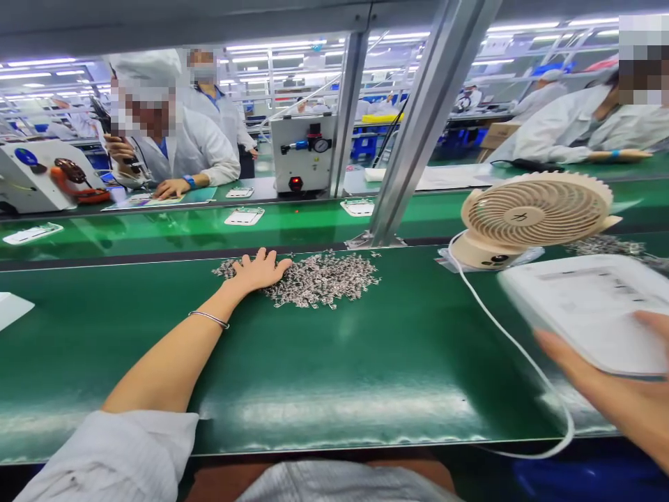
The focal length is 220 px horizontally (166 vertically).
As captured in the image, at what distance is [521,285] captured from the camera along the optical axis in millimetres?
290

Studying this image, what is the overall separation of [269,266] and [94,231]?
3.096 ft

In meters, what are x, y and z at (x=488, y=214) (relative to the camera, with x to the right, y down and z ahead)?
(0.223, -0.073, 0.421)

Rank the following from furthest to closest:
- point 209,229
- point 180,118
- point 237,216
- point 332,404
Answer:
point 209,229
point 180,118
point 237,216
point 332,404

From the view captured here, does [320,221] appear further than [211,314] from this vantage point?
Yes

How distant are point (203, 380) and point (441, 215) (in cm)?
88.5

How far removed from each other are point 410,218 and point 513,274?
0.590m

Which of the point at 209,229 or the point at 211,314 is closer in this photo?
the point at 211,314

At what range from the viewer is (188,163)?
0.849 metres

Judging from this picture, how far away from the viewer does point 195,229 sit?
106.4cm

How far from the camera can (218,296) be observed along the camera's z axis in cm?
27.5

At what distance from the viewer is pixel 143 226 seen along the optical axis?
81.7 centimetres

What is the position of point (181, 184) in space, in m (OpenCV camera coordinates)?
(-0.591, -0.351, 0.753)

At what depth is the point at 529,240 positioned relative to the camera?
42.5 centimetres

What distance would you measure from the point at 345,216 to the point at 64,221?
41.32 inches

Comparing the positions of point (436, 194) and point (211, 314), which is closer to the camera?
point (211, 314)

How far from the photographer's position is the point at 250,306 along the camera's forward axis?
1.084 ft

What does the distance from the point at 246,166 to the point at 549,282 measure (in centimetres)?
293.2

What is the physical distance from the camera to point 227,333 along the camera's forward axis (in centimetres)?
28.9

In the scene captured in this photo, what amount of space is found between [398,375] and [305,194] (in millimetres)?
685

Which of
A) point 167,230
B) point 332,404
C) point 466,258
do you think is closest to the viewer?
point 332,404

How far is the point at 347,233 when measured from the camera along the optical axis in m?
0.895

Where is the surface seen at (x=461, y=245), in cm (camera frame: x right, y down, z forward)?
(21.5, -1.2, 47.9)
